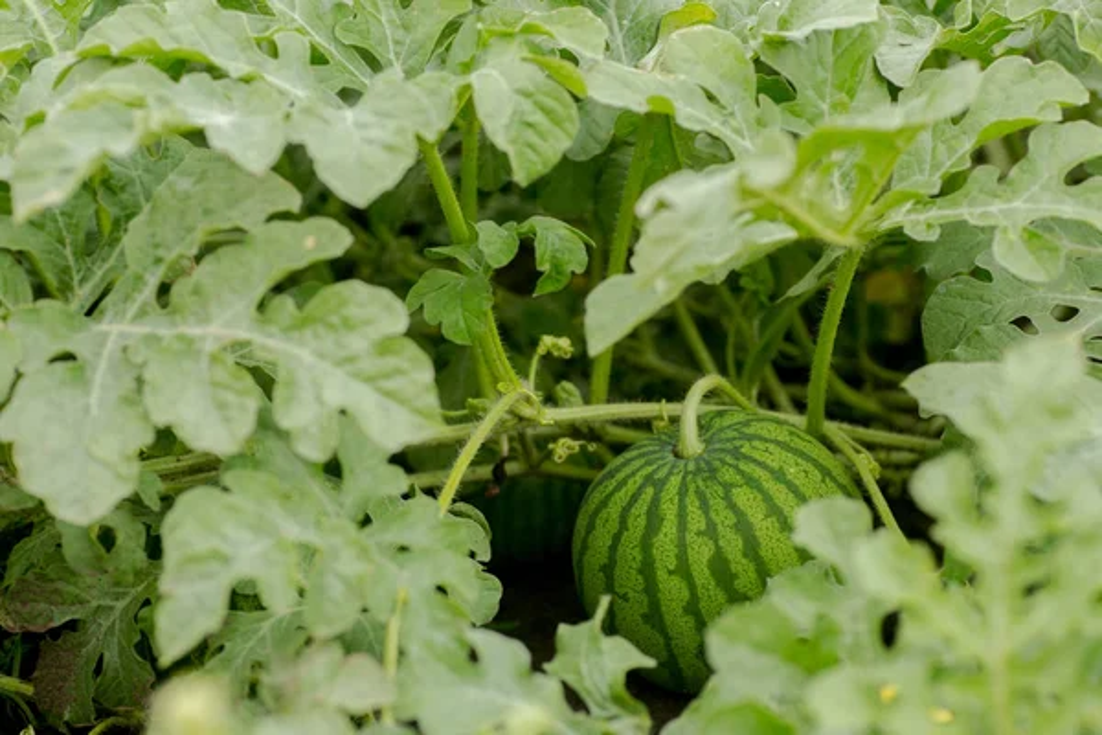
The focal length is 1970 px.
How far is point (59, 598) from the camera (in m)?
1.319
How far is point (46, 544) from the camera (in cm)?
131.7
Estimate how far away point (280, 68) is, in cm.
123.7
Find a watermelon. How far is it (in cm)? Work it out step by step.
Location: (695, 533)
Endpoints: (610, 629), (794, 427)
Size in pixels = sqrt((794 - 610)**2 + (629 - 427)**2) = 273 px
Real size ~ 19.0 cm
Depth = focal length * real size / size in pixels = 1970 * 19.0 / 273 = 137.1 cm
